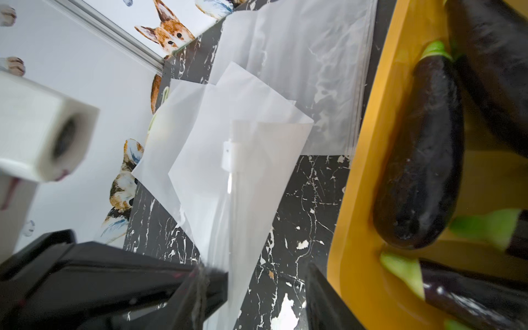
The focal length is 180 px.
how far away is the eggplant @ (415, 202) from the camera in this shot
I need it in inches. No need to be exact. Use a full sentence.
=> The eggplant @ (415, 202) appears at a camera distance of 5 inches.
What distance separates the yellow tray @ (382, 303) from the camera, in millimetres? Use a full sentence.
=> In camera coordinates, the yellow tray @ (382, 303) has a depth of 134 millimetres.
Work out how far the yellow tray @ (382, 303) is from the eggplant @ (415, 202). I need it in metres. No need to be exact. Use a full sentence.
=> The segment joining the yellow tray @ (382, 303) and the eggplant @ (415, 202) has a length of 0.07 metres.
